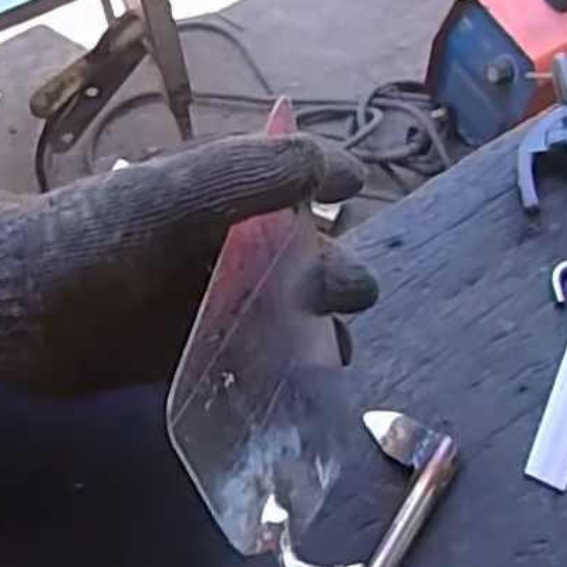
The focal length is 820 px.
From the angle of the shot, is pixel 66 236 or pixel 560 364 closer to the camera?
pixel 66 236

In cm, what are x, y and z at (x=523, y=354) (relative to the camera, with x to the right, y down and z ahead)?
(15.1, 4.4, 51.5)

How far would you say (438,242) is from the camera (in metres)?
0.54

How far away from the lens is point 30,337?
1.003 feet

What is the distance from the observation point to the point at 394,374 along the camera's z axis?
0.51 m

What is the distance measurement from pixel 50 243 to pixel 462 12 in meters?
0.68

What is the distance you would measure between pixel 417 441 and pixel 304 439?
0.17 metres

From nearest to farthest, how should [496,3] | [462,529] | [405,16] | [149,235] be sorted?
[149,235] → [462,529] → [496,3] → [405,16]

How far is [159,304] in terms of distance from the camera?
315 millimetres

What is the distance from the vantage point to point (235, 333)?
0.989 feet

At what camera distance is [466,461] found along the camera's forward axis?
1.621 feet

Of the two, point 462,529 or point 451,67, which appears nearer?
point 462,529

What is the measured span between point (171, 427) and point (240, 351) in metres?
0.04

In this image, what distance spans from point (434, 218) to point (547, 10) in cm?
37.5

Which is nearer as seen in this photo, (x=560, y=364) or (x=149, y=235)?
(x=149, y=235)

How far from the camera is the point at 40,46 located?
107.5cm

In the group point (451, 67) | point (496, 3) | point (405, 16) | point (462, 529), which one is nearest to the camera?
point (462, 529)

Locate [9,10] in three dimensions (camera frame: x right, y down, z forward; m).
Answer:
(-0.202, -0.202, 0.604)

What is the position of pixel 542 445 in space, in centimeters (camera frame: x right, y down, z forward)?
(15.4, 9.6, 49.0)

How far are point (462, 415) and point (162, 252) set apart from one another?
273mm

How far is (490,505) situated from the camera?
0.48 meters

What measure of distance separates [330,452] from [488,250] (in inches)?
9.35

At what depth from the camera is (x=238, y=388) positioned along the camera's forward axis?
0.988ft
